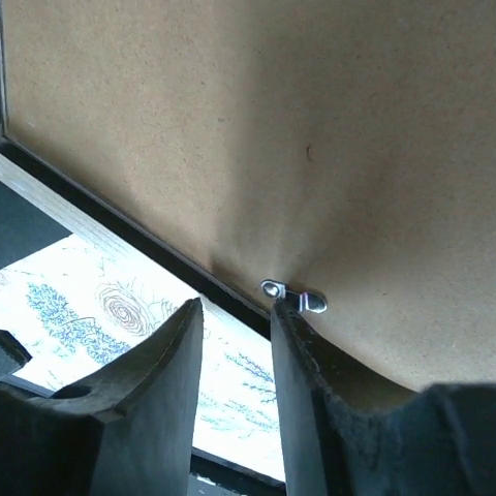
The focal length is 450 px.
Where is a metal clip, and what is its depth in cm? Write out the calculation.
Location: (309, 300)
Edge pixels: (261, 288), (327, 308)
Apparent span = √((327 - 261)² + (308 - 288)²) = 69 px
Actual span ≈ 2.3 cm
Distance = focal length × actual span / apparent span = 450 × 2.3 / 69 = 15.0 cm
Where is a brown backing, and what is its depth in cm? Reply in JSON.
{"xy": [397, 154], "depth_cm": 10.7}
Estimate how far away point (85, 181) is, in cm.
16.7
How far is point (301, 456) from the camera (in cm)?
8.2
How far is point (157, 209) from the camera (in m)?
0.16
